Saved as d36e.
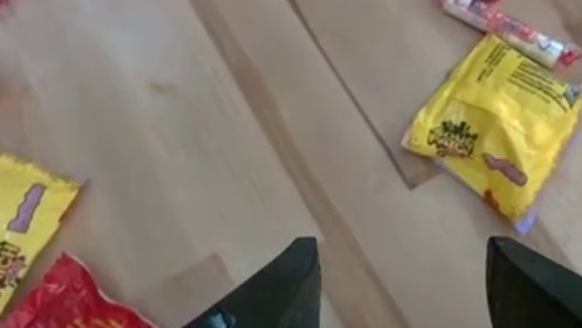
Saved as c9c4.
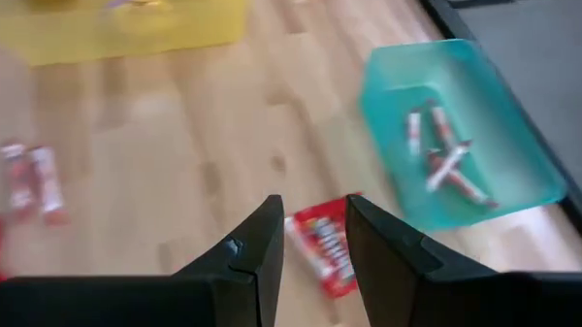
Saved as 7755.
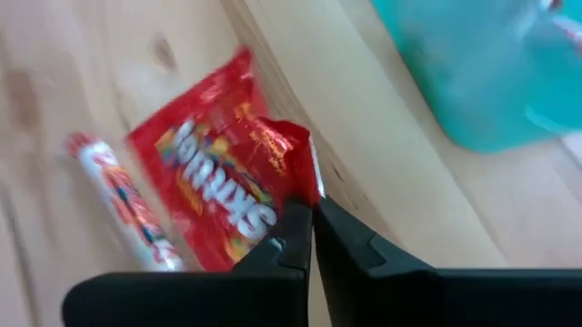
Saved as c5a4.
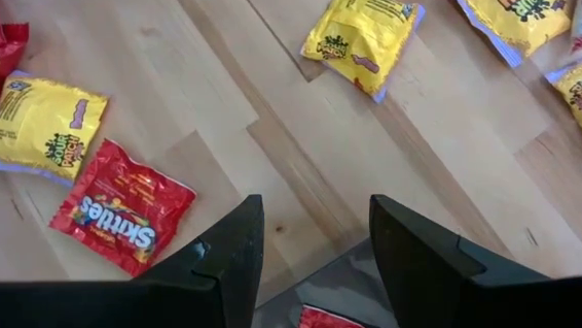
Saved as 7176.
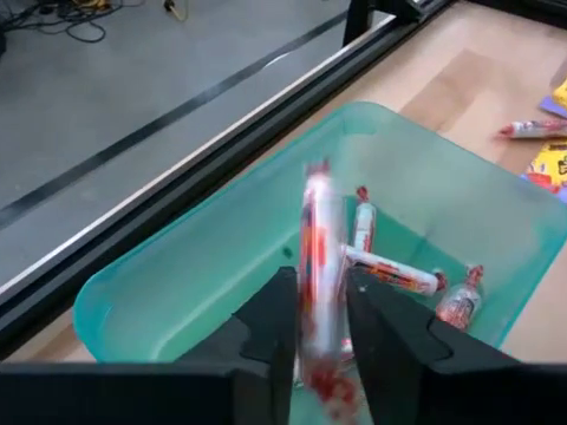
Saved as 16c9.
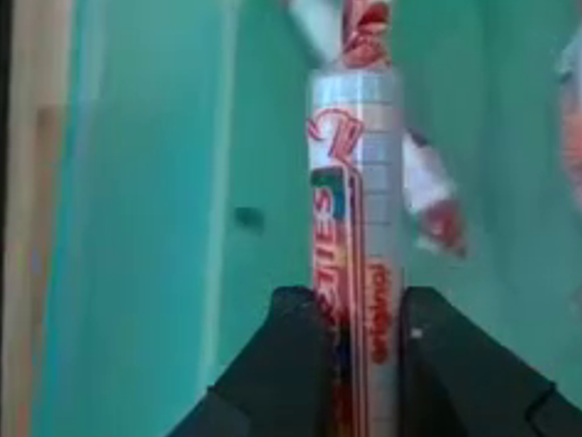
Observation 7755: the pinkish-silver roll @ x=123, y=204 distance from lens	12.1 cm
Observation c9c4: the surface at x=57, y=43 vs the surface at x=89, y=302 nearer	the surface at x=89, y=302
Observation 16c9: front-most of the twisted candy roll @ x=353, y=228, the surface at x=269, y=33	the twisted candy roll @ x=353, y=228
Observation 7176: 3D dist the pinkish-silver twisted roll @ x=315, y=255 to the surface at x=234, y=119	169.1 cm
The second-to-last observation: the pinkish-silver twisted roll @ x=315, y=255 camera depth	10.6 cm
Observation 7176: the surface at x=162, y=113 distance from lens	175.6 cm
